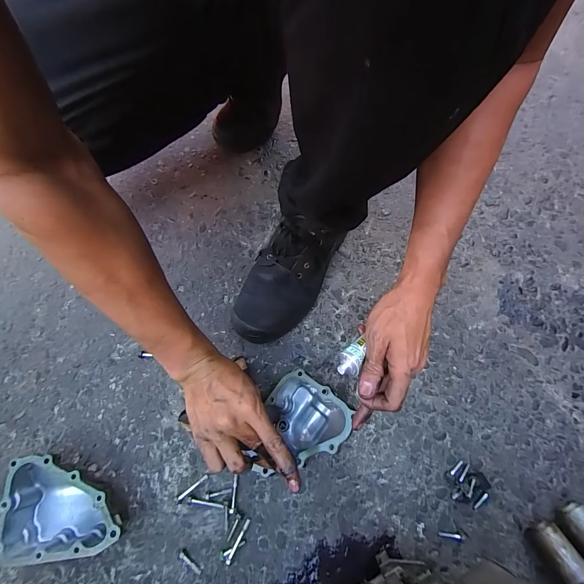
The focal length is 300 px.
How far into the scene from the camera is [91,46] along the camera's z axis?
1.109 ft

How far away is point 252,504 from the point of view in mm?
435

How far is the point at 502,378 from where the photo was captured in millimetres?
473

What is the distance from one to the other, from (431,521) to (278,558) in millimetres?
209

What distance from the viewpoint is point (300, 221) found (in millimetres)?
406

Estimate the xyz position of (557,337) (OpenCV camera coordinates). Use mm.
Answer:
(424, 70, 488)

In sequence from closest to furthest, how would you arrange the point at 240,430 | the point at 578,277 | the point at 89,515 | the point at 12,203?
the point at 12,203 < the point at 240,430 < the point at 89,515 < the point at 578,277

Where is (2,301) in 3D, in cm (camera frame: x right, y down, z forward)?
(-50.2, 1.4, 52.6)

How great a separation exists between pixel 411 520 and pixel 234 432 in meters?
0.288

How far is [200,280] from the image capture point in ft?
1.744

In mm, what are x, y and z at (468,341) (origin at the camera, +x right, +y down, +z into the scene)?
(283, 77, 491)

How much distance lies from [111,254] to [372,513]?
45.8 centimetres

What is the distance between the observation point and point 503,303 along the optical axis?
506mm

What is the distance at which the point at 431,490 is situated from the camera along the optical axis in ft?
1.425

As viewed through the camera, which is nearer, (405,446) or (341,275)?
(405,446)

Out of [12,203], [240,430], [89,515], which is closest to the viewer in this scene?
[12,203]

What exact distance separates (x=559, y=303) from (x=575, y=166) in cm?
28.8

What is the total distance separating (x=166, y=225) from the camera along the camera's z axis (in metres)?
0.563

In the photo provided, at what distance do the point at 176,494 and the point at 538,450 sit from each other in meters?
0.514

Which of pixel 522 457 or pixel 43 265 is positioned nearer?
pixel 522 457

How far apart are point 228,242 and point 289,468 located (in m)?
0.373

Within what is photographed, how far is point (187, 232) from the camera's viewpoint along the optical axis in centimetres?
56.2

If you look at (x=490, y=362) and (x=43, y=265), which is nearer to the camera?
(x=490, y=362)
